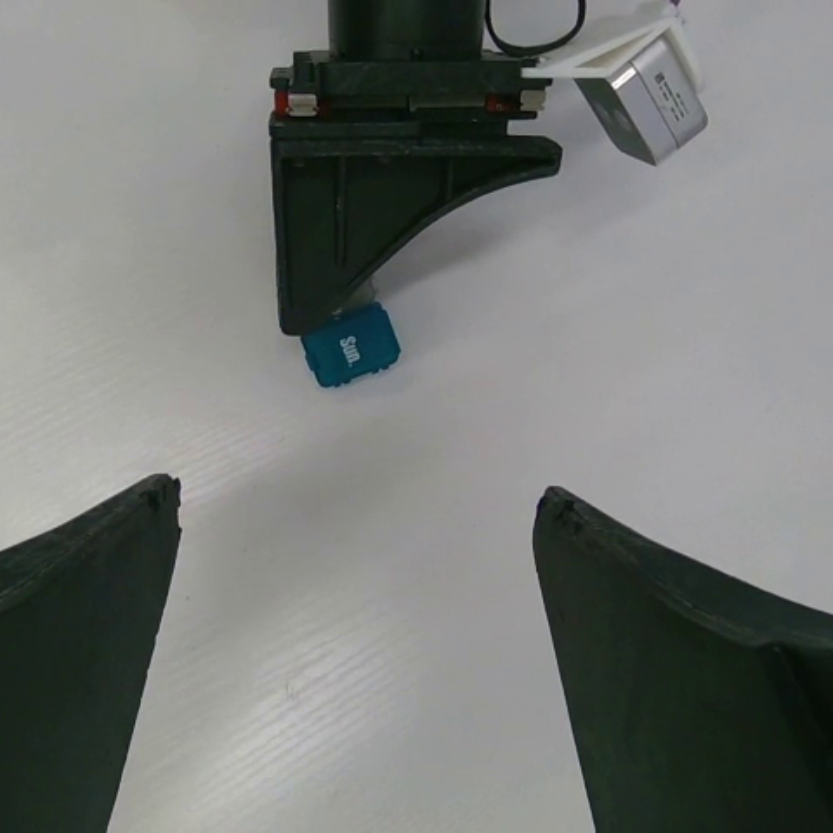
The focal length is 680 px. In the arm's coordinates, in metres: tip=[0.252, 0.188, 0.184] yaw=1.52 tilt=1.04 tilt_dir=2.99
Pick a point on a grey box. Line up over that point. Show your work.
Grey box: at (649, 111)
Spot straight below the gripper: (295, 510)
Error right in the picture ≈ 0.117 m
Error up in the picture ≈ 0.142 m
Picture right, in the arm's axes = (cos(yaw), sin(yaw)) = (cos(1.52), sin(1.52)) = (0.051, 0.999)
Picture up, in the arm's axes = (-sin(yaw), cos(yaw)) = (-0.999, 0.051)
Move = error right × picture right + error up × picture up = 0.117 × (0.051, 0.999) + 0.142 × (-0.999, 0.051) = (-0.136, 0.124) m
Goal = tip + move = (0.252, 0.188) + (-0.136, 0.124) = (0.116, 0.312) m
Length of the move = √((-0.136)² + 0.124²) = 0.184 m
Already lined up (within 0.02 m)? 0.184 ≥ 0.02, so no
